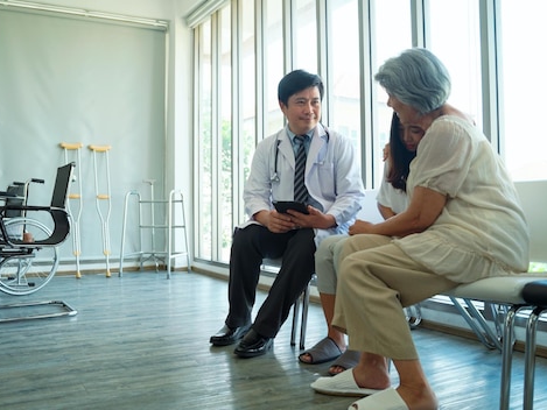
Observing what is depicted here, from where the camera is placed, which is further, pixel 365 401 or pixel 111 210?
pixel 111 210

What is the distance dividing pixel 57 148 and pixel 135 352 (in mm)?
3644

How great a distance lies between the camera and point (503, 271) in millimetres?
1407

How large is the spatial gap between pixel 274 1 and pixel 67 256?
3.20m

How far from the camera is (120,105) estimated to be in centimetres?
552

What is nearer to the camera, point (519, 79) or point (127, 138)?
point (519, 79)

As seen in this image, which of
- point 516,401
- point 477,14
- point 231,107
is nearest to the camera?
point 516,401

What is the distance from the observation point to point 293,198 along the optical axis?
7.56 ft

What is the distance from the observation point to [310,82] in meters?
2.25

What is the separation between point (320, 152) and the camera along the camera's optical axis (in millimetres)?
2284

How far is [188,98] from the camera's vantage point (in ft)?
18.8

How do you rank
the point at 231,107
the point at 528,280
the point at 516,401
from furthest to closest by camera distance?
1. the point at 231,107
2. the point at 516,401
3. the point at 528,280

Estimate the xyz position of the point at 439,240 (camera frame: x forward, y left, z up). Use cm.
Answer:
(140, -44, -9)

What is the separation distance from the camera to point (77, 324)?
271cm

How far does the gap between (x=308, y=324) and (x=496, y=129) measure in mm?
1337

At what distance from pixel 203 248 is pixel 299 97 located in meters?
3.56

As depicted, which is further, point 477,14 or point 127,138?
point 127,138

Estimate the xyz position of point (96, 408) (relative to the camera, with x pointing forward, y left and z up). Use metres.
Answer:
(1.49, 0.52, -0.60)

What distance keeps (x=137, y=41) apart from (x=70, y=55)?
0.75 m

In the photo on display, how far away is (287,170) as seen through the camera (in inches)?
91.6

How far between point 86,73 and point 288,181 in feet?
12.7

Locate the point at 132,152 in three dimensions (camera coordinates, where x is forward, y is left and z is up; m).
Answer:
(5.57, 1.55, 0.58)

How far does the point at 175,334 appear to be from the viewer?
249 centimetres
